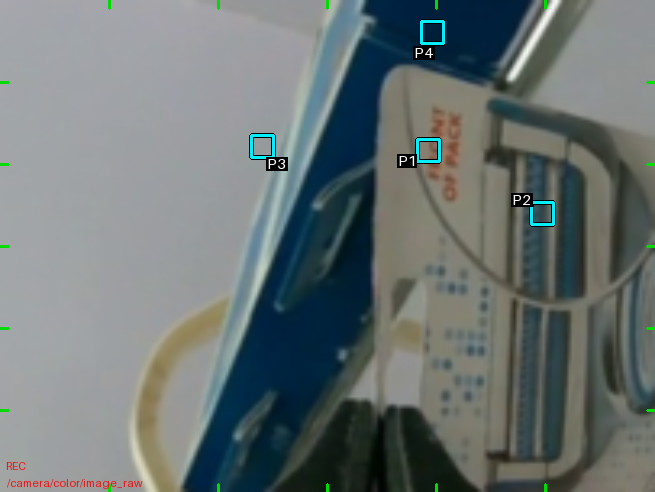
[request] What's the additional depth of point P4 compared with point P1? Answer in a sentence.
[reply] Point P4 is more remote from the camera than point P1 by 4.5 centimeters.
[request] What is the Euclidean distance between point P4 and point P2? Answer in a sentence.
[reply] The real-world distance between point P4 and point P2 is approximately 5.7 centimeters.
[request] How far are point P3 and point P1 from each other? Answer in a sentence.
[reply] The distance from point P3 to point P1 is 66.7 centimeters.
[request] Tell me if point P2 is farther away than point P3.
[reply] No.
